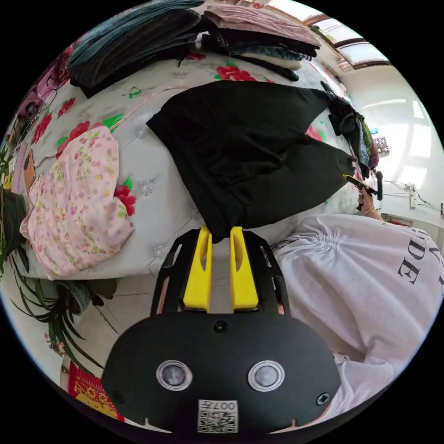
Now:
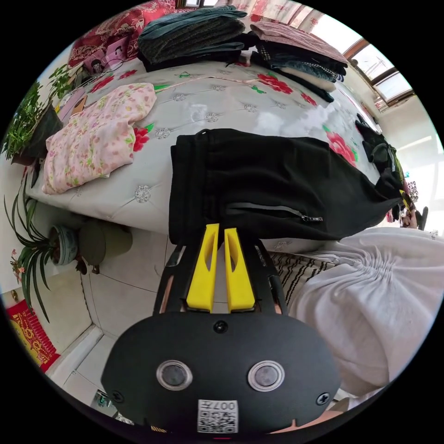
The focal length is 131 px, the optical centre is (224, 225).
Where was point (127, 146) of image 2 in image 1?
[124, 220]
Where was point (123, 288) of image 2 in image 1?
[140, 300]
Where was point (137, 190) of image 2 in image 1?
[154, 251]
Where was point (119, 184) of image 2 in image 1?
[133, 252]
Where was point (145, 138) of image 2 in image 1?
[131, 198]
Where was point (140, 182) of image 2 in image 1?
[153, 244]
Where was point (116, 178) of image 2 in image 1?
[128, 247]
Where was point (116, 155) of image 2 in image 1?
[120, 233]
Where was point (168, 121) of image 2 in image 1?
[145, 171]
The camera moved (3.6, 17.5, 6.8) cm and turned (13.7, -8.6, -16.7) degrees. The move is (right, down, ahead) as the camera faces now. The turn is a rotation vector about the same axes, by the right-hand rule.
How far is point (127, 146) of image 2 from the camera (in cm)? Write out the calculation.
In image 1: (124, 220)
Lens distortion: too large to triangulate
Estimated depth ~ 21.9 cm
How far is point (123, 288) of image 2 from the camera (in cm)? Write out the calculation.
In image 1: (140, 300)
Lens distortion: too large to triangulate
Estimated depth ~ 107.6 cm
